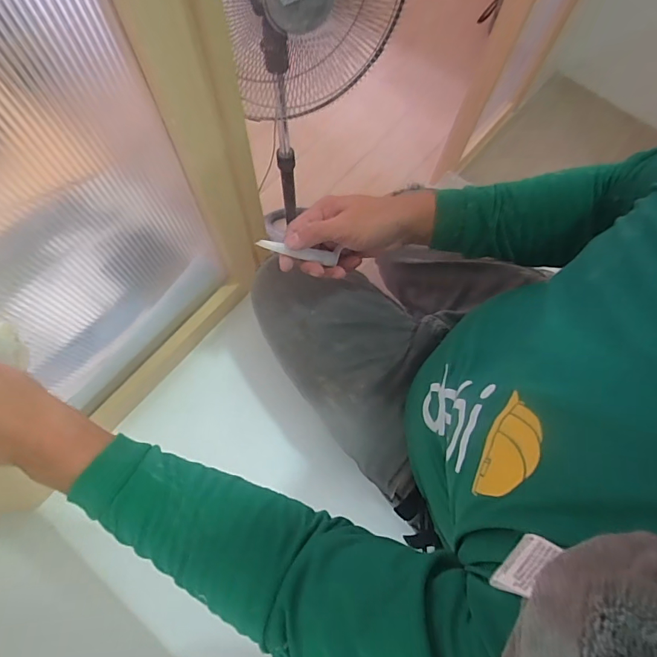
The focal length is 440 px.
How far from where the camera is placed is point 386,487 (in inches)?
21.89

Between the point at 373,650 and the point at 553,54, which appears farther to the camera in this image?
the point at 553,54

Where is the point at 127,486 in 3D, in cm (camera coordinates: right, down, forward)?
(-14.9, 11.7, 32.3)

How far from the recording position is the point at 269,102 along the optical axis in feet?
2.50

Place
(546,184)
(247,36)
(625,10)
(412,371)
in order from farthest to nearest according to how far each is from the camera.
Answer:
(625,10), (247,36), (412,371), (546,184)

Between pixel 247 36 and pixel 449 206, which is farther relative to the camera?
pixel 247 36

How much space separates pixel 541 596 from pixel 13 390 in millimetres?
348

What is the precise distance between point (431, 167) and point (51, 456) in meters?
1.71

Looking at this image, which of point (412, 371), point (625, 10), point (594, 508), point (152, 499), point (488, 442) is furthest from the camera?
point (625, 10)

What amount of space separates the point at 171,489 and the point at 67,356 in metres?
0.37

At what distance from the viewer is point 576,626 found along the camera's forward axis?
0.12 m

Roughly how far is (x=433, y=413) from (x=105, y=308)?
1.774ft

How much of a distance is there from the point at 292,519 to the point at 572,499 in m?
0.23

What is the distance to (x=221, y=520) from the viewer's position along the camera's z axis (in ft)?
1.09

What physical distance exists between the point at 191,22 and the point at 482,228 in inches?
12.65

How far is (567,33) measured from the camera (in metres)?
1.47

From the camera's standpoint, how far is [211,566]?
0.32 metres

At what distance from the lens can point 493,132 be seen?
1693mm

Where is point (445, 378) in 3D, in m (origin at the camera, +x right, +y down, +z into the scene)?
(0.107, 0.046, 0.399)

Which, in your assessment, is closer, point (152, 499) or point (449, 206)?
point (152, 499)

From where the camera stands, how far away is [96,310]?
690mm

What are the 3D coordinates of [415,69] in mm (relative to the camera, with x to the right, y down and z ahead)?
(390, -1158, 1951)

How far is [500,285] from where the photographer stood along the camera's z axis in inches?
23.01
